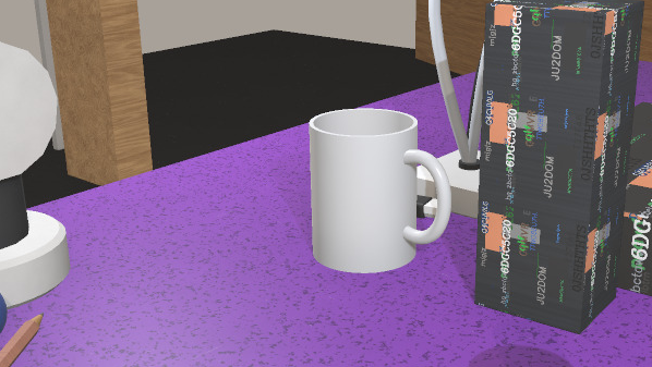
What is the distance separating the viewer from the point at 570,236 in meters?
0.531

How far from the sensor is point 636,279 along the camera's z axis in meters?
0.596

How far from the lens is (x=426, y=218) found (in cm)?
74.0

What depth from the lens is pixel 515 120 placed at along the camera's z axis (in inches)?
20.97

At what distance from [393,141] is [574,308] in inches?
6.59

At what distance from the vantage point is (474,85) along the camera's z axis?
2.547 feet

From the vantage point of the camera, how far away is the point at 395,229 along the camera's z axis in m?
0.636

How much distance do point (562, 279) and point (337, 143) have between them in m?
0.179

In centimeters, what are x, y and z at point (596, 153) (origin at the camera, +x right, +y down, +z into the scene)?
(15.8, -1.8, 50.9)

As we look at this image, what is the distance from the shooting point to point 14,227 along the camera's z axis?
24.23 inches

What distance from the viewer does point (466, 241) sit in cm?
69.2

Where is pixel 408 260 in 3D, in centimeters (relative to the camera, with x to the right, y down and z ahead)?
(6.1, 5.7, 65.5)

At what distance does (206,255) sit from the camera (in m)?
0.679

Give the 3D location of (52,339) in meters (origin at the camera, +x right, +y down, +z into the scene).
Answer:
(-0.170, 0.097, 0.561)
